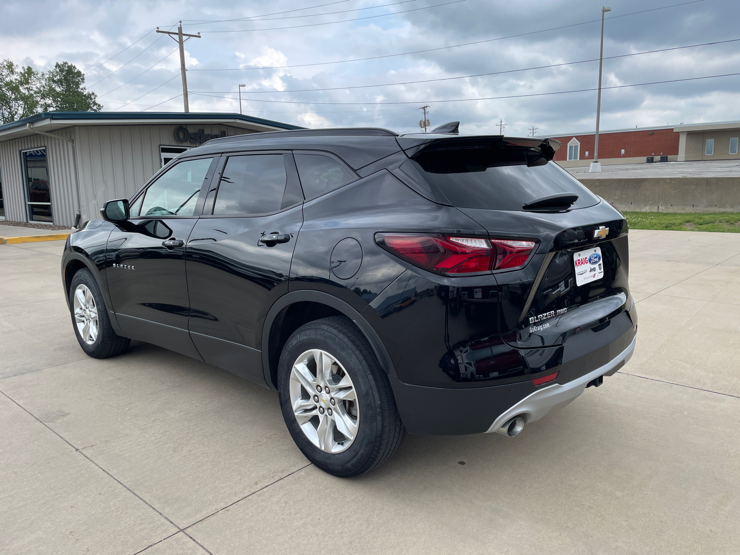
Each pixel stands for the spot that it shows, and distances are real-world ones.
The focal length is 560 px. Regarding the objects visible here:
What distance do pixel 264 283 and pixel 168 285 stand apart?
3.49 feet

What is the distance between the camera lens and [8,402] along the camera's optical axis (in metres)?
3.77

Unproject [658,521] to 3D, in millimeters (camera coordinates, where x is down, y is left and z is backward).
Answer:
(1059, -1249, -2412)

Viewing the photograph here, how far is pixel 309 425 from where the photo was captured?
9.52ft

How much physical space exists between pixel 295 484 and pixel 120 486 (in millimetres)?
860

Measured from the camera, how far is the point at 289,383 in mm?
2920

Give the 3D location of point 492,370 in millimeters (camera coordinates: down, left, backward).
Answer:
(384, -509, -2307)

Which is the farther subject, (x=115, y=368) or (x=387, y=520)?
(x=115, y=368)

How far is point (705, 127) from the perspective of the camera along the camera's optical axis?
5134cm

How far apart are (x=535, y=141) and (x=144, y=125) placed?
55.0ft

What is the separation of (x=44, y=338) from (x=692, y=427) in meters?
5.42

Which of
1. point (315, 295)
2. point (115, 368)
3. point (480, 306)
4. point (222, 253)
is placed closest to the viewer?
point (480, 306)

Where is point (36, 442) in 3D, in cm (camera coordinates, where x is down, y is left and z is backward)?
(95, 191, -319)

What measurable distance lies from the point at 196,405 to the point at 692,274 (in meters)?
6.87

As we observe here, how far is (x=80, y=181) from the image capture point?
54.1 ft

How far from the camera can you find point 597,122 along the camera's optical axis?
37812mm

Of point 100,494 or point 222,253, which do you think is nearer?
point 100,494

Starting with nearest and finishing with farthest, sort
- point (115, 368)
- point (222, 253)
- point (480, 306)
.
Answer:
point (480, 306) → point (222, 253) → point (115, 368)

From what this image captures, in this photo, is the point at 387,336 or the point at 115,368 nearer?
the point at 387,336

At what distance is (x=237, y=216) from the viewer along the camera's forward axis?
3.22 metres

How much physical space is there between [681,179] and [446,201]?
15782 mm

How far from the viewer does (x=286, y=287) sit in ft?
9.23

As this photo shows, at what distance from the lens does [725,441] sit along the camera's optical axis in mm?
3100
